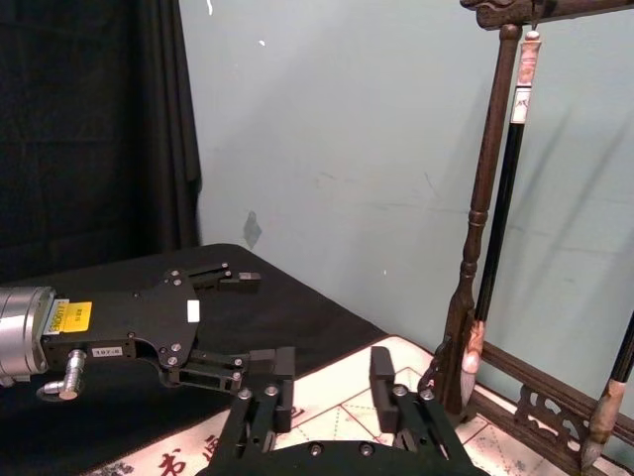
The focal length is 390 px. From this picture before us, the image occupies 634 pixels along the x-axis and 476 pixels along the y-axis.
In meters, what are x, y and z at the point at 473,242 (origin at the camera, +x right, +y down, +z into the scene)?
(0.115, 0.003, 0.282)

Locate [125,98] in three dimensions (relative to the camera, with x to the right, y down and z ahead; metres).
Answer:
(-0.400, -0.295, 0.819)

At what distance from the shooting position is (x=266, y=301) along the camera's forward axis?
0.575m

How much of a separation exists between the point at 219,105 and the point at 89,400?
0.570m

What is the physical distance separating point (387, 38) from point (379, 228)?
0.221 m

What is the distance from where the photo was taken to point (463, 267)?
29.2 centimetres

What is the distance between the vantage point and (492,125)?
0.257 m

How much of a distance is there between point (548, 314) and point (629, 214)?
10.9 centimetres

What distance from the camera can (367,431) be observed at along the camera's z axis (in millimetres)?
346

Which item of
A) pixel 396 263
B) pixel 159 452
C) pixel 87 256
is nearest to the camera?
pixel 159 452

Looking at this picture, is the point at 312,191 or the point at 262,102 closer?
the point at 312,191

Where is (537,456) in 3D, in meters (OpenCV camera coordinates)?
(0.186, 0.182, 0.322)

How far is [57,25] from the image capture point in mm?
715

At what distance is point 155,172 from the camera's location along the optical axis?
0.853m

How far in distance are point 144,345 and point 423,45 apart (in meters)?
0.384

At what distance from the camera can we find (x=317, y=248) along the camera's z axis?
0.603 meters

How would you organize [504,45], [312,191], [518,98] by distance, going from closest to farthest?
[518,98]
[504,45]
[312,191]

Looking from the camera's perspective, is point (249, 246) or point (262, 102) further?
point (249, 246)

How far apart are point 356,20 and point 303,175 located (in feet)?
0.729

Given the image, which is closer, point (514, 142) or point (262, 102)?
point (514, 142)

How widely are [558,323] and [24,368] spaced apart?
411mm

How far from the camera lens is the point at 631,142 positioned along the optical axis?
0.934 feet

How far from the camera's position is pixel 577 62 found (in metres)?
0.302
